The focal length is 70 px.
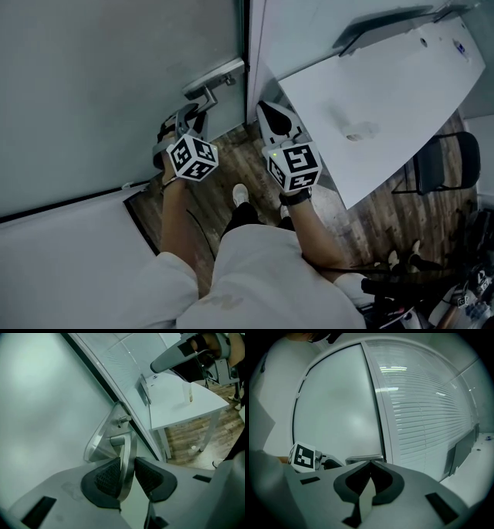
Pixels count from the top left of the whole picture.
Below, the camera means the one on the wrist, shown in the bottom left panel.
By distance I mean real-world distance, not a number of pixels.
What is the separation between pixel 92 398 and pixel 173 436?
4.399 feet

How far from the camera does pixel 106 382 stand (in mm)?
171

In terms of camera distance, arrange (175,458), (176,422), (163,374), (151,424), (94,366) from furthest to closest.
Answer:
(163,374) > (175,458) > (151,424) > (176,422) > (94,366)

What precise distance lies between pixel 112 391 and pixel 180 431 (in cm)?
135.3

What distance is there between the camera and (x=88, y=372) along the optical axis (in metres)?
0.146

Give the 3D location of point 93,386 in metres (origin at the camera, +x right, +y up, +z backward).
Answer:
(-0.083, 0.122, -0.159)

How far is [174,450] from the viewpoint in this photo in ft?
2.936

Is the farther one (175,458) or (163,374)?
(163,374)

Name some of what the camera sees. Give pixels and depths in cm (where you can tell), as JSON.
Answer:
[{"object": "frosted glass door", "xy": [34, 399]}, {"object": "white desk", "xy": [178, 403], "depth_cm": 44.0}]

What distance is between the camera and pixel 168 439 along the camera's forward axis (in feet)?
3.509

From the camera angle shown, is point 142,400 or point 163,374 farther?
point 163,374

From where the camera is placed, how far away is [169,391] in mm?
635

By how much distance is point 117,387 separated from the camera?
19.4 centimetres

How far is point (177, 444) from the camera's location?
3.002 ft

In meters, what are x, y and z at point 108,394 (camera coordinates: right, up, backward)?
(-0.045, 0.117, -0.199)

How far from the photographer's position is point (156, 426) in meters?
0.443

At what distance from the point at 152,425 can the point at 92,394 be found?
1.451ft

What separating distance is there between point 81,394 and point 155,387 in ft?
3.892
